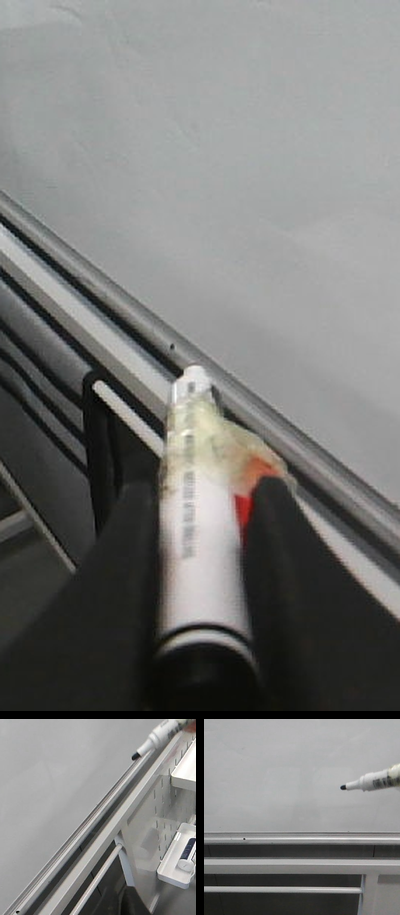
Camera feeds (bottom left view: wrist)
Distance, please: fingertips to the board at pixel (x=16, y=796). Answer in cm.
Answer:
14.1 cm
